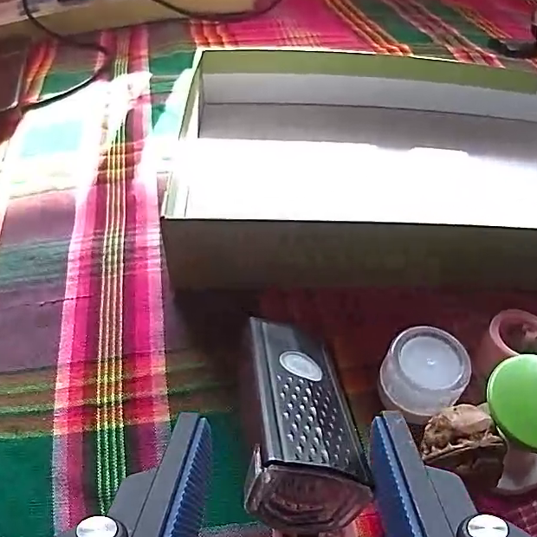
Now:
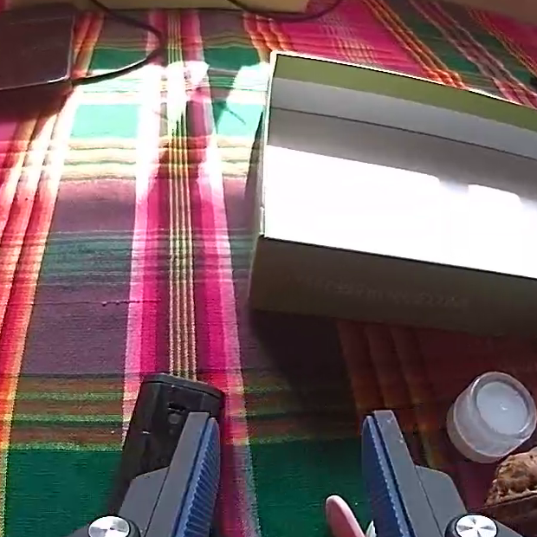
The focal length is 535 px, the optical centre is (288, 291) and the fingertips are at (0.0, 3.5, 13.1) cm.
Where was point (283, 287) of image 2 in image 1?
[205, 266]
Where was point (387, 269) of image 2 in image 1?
[314, 235]
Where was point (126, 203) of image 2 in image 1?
[66, 211]
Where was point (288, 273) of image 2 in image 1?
[209, 251]
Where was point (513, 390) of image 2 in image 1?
[443, 343]
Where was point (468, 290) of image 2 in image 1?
[405, 247]
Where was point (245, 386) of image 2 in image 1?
[167, 365]
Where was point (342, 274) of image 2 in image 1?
[265, 245]
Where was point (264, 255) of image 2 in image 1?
[170, 234]
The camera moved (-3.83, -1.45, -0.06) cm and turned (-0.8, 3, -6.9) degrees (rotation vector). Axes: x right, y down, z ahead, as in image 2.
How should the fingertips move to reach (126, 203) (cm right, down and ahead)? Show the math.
Same point in image 1: (66, 211)
Lens distortion: too large to triangulate
Estimated depth ≈ 22.5 cm
Right of the camera ≈ -7.1 cm
Down from the camera ≈ -3.9 cm
From the fingertips = (right, down, depth) − fingertips = (-7.1, -3.9, 22.5) − (0.0, 3.5, 13.1) = (-7.1, -7.4, 9.4) cm
Between the fingers? no
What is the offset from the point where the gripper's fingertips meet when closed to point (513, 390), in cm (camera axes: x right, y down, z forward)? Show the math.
Same point in image 1: (443, 343)
Lens distortion: too large to triangulate
Estimated depth ≈ 17.0 cm
Right of the camera ≈ 7.7 cm
Down from the camera ≈ 3.4 cm
From the fingertips = (right, down, depth) − fingertips = (7.7, 3.4, 17.0) − (0.0, 3.5, 13.1) = (7.7, -0.1, 3.9) cm
Between the fingers? no
